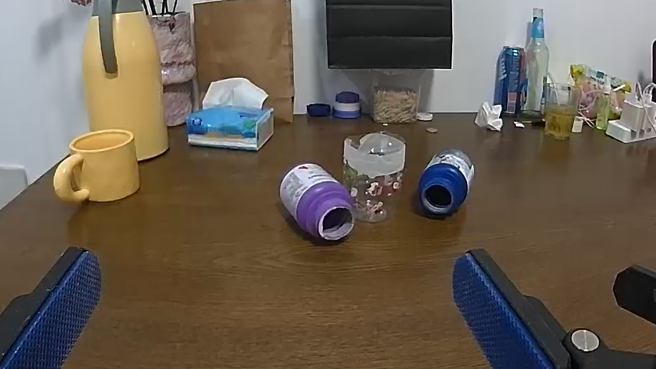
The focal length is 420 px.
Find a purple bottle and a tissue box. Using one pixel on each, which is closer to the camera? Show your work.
Purple bottle: pixel (313, 198), depth ≈ 42.0 cm
Tissue box: pixel (223, 124), depth ≈ 71.2 cm
Comparison: 42.0 < 71.2
Answer: purple bottle
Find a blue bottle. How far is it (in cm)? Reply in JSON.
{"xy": [445, 183], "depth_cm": 44.6}
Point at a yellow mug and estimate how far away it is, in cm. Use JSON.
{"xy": [99, 170], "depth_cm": 51.6}
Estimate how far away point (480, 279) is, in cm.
9.2
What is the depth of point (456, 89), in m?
0.928
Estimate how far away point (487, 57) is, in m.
0.900
